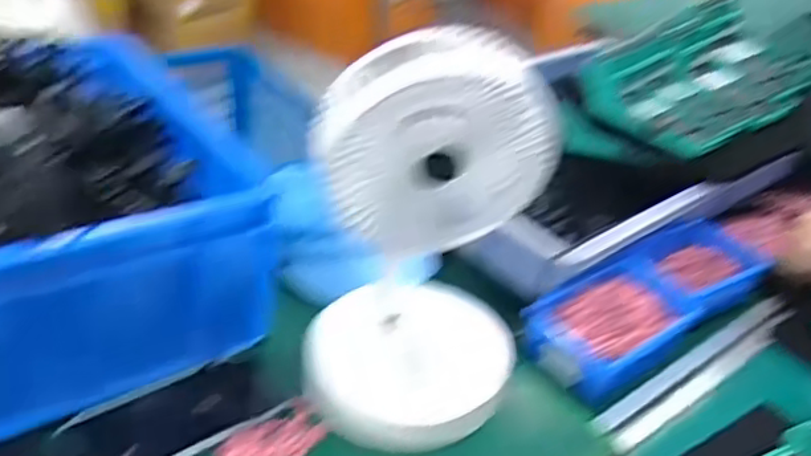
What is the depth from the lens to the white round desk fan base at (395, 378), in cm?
61.2
